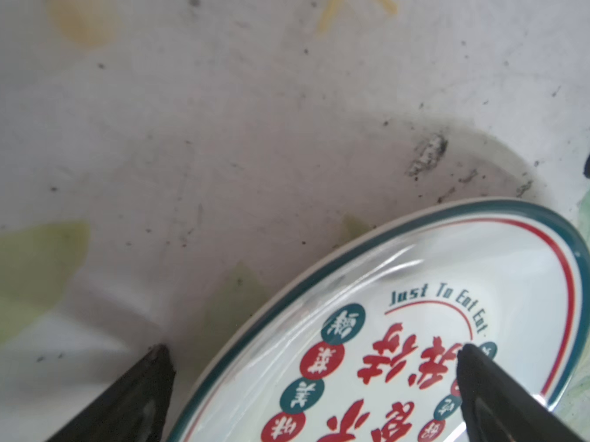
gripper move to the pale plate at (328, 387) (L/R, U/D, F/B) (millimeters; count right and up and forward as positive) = 4, -31, 13
